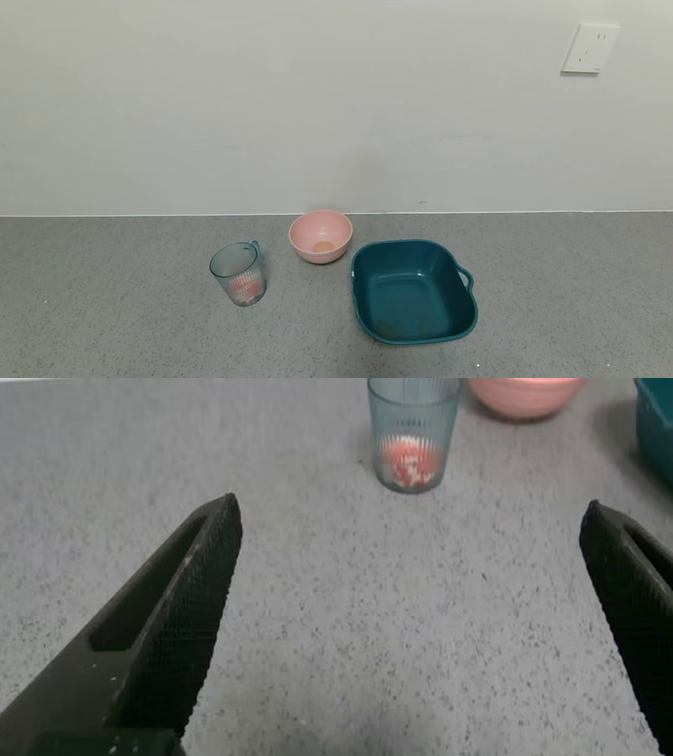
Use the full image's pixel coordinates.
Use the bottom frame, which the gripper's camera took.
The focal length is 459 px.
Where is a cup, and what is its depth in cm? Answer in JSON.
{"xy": [412, 423], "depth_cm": 40.3}
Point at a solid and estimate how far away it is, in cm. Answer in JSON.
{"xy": [407, 459], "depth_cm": 43.3}
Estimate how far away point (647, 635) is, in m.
0.09
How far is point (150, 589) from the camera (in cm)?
8.7
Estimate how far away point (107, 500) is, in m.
0.47
